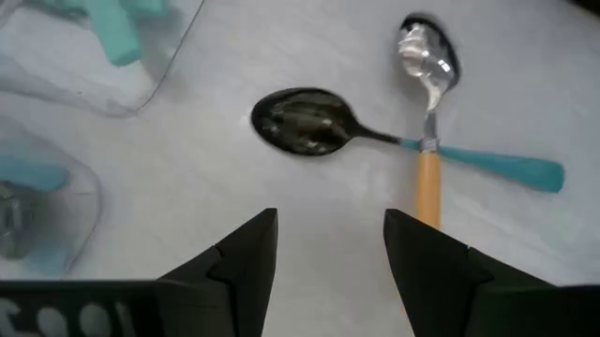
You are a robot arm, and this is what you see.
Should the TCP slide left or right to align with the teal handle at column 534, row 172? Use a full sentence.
The teal handle at column 534, row 172 is positioned to the gripper's right.

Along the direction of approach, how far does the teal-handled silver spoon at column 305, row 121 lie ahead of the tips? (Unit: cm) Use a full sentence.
In the gripper's forward direction, the gap from the tips to the teal-handled silver spoon at column 305, row 121 measures 9.5 cm.

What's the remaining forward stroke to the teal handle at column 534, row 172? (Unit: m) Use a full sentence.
The approach depth from the fingertips to the teal handle at column 534, row 172 is about 0.086 m.

